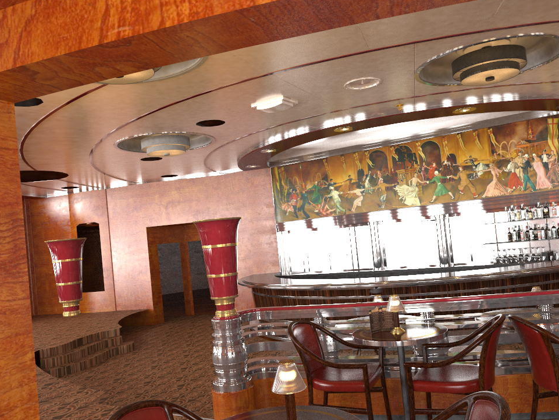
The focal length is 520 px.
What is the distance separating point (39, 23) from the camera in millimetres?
1642

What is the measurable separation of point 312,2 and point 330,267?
418 inches

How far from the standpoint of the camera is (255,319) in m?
4.21

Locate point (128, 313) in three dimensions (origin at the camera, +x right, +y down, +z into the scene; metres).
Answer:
(-3.61, 2.48, 12.35)

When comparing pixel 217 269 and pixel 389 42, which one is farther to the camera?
pixel 389 42

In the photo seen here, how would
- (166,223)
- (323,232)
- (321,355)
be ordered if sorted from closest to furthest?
(321,355), (323,232), (166,223)

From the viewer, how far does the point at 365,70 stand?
578cm

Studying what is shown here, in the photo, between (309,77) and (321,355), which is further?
(309,77)

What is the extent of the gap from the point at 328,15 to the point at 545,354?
2.46 metres

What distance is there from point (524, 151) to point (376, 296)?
20.2 ft

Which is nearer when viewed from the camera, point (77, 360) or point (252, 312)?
point (252, 312)

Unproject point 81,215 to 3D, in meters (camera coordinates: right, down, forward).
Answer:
(-5.18, 0.14, 13.57)

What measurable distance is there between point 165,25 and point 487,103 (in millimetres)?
7203

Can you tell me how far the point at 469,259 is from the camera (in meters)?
10.1

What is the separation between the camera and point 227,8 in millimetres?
1422

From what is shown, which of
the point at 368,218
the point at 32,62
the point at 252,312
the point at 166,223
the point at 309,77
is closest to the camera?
the point at 32,62

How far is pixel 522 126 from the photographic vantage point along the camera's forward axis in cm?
944

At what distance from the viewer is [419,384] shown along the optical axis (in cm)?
319

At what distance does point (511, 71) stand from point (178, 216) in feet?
29.4

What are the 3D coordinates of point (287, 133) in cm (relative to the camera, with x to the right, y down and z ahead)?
(14, -130, 886)

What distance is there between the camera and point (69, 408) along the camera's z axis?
494 centimetres

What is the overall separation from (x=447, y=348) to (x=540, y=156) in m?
6.82

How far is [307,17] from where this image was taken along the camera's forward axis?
150cm
